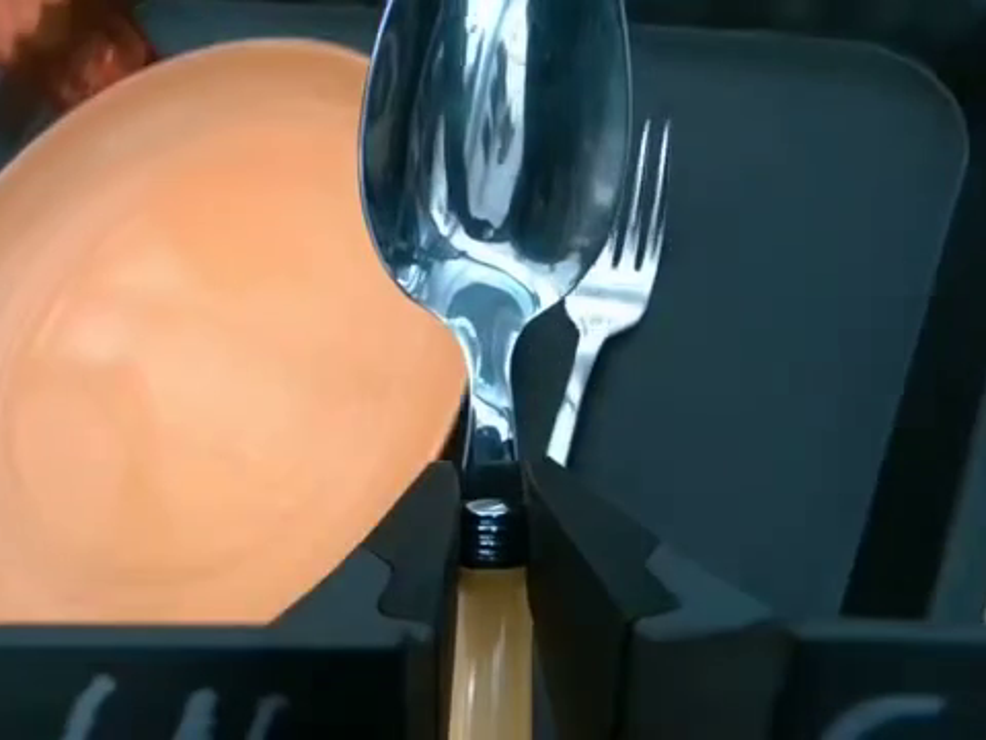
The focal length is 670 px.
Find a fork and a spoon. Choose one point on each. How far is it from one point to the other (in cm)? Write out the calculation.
Fork: pixel (604, 305), depth: about 21.4 cm
Spoon: pixel (496, 116), depth: about 10.9 cm
Difference in the image plane: about 5.2 cm
Depth difference = 21.4 - 10.9 = 10.5 cm
Distance = sqrt(difference in the image plane^2 + depth difference^2) = sqrt(5.2^2 + 10.5^2) = 11.7 cm
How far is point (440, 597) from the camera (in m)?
0.064
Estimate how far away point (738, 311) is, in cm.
20.1
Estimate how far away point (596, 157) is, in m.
0.112
